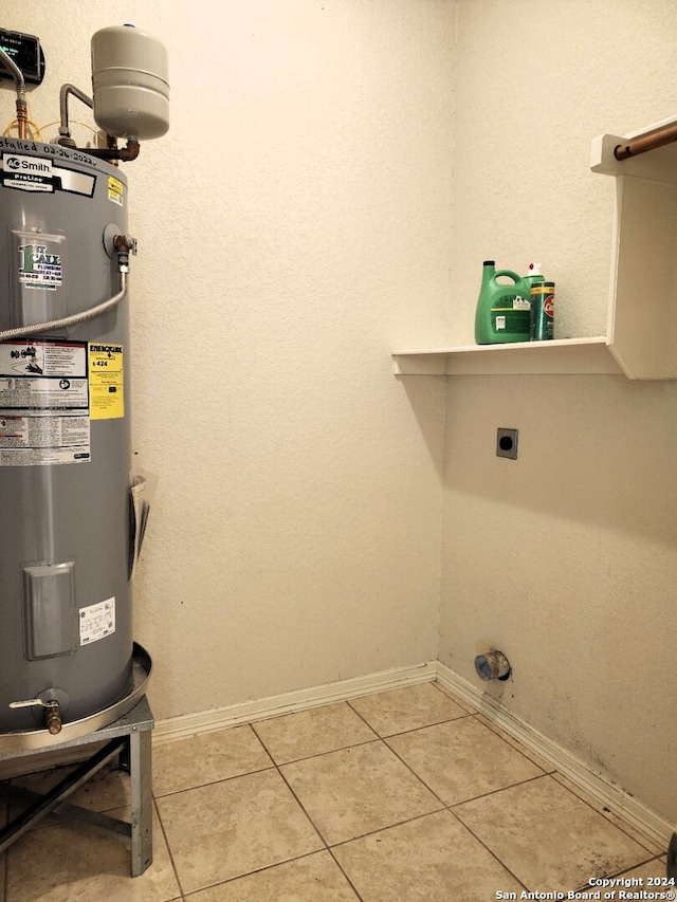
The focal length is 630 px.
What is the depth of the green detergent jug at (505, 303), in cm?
181.8
